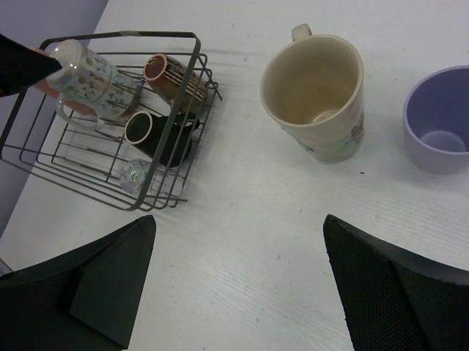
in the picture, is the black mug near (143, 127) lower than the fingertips No.
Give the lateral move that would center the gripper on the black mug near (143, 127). Seen from the wrist camera, the black mug near (143, 127) is offset from the fingertips by 12.8 centimetres left.
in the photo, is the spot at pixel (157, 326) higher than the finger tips No.
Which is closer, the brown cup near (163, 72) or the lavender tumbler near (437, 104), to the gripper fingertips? Of the two candidates, the brown cup near (163, 72) and the lavender tumbler near (437, 104), the one nearest the TCP is the lavender tumbler.
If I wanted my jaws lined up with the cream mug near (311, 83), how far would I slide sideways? Measured sideways from the fingers, the position of the cream mug near (311, 83) is 7.9 centimetres right.
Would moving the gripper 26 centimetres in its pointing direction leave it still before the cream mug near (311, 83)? No.
